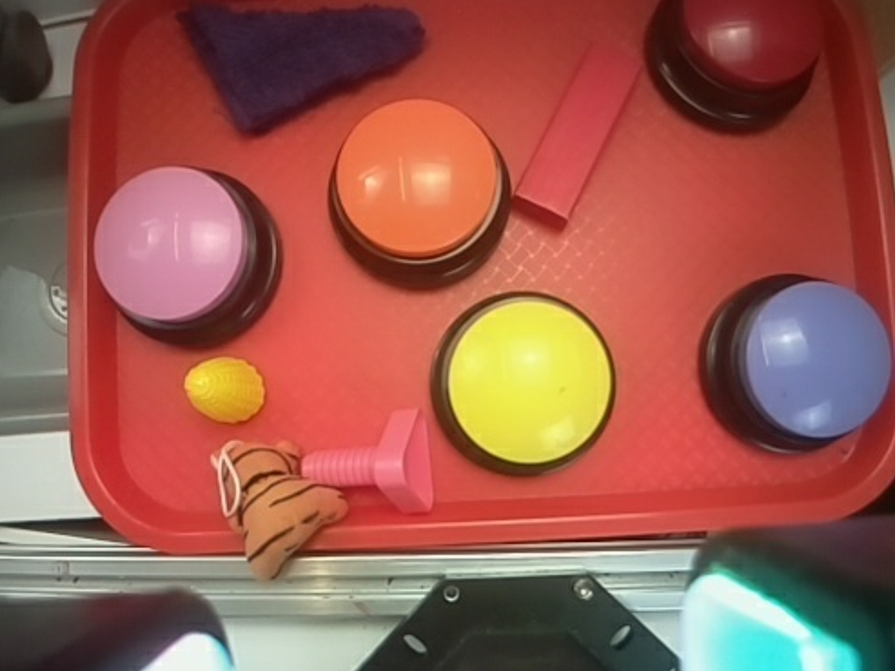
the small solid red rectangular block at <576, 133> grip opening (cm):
2.8
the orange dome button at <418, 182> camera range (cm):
27.3
